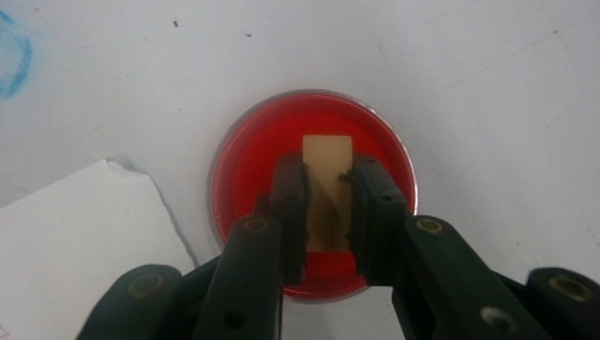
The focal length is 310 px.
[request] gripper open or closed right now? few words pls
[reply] closed on a block
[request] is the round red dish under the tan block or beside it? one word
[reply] under
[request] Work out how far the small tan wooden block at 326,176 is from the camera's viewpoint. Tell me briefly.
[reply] Maybe 0.09m.
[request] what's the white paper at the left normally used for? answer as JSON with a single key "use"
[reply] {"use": "writing or drawing on"}
